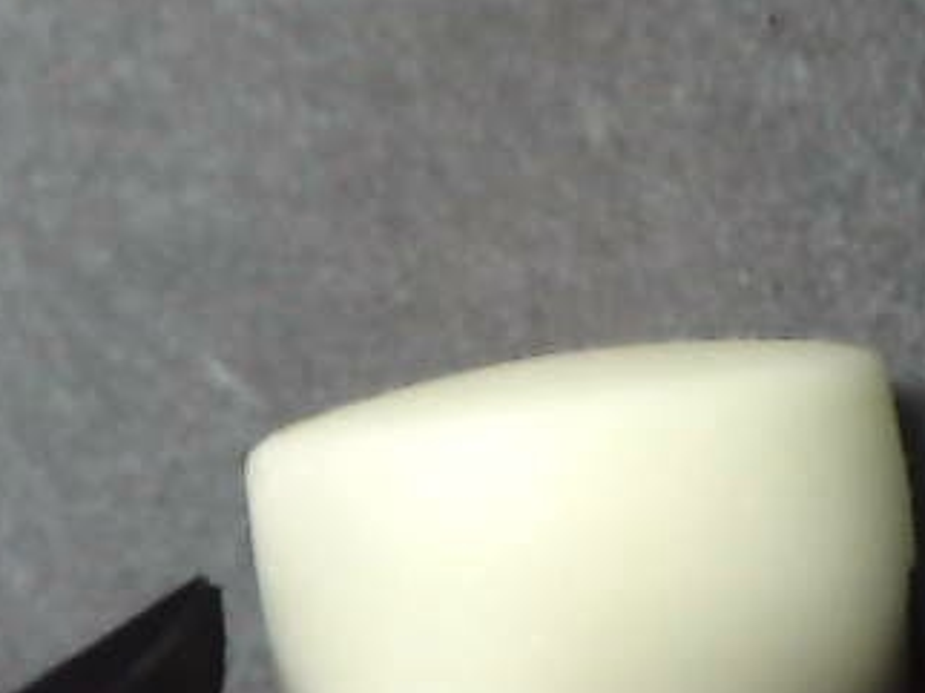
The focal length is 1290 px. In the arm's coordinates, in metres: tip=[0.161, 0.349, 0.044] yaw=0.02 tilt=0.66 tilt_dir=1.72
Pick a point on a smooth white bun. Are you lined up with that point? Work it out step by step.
Smooth white bun: at (575, 576)
Where the gripper would land if lowered straight down: (564, 620)
Gap right in the image ≈ 0.002 m
Gap up in the image ≈ 0.002 m
Image right, in the arm's axes = (cos(yaw), sin(yaw)) = (cos(0.02), sin(0.02)) = (1.000, 0.020)
Image up, in the arm's axes = (-sin(yaw), cos(yaw)) = (-0.020, 1.000)
Move = gap right * image right + gap up * image up = 0.002 * (1.000, 0.020) + 0.002 * (-0.020, 1.000) = (0.002, 0.002) m
Target = tip + move = (0.161, 0.349) + (0.002, 0.002) = (0.163, 0.351) m
Length of the move = sqrt(0.002^2 + 0.002^2) = 0.003 m
Lined up (within 0.02 m)? 0.003 < 0.02, so yes
